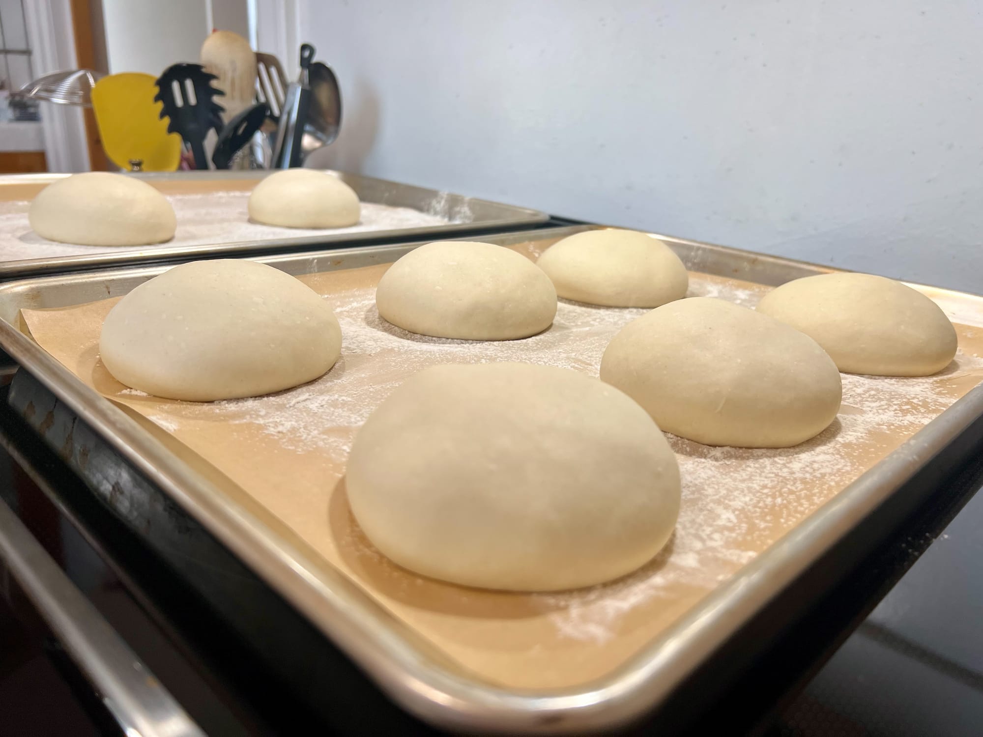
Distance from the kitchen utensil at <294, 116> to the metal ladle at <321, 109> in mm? Approximately 64 mm.
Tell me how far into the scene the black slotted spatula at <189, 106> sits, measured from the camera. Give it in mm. Maybe 877 mm.
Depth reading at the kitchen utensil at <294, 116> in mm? 893 mm, roughly.
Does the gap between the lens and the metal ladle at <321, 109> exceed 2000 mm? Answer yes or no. No
